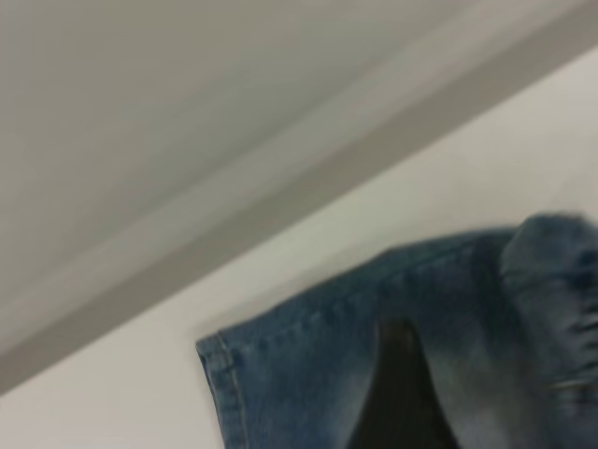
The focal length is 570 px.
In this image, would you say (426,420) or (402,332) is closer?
(426,420)

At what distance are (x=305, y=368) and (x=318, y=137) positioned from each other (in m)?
0.19

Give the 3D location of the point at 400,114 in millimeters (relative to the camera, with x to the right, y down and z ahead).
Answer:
(84, -103, 506)

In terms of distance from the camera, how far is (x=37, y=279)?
0.45 m

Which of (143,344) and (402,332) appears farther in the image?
(143,344)

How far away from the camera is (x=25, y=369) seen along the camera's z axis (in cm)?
46.9

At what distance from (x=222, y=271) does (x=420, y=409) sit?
382 mm

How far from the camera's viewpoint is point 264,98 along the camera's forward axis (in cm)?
39.1

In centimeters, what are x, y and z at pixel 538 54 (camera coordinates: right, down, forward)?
(19.6, -14.9, 48.6)

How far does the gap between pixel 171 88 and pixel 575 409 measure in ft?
1.11

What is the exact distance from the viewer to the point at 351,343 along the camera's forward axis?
0.43 m

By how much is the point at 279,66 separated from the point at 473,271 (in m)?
0.21

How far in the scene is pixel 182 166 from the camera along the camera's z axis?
416 millimetres

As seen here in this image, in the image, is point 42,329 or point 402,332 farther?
point 42,329

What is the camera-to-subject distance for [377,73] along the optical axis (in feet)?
1.40

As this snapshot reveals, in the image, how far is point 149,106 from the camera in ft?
1.14

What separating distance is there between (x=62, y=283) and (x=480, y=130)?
1.195 ft

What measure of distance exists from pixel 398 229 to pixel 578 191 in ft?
0.46

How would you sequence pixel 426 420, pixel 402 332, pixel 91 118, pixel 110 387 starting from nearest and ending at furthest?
pixel 426 420
pixel 402 332
pixel 91 118
pixel 110 387

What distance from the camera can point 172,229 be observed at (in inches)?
19.25

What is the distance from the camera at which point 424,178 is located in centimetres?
45.7

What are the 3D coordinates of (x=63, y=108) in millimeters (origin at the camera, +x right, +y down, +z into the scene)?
(-132, -67, 315)

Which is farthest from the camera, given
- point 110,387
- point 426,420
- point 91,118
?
point 110,387
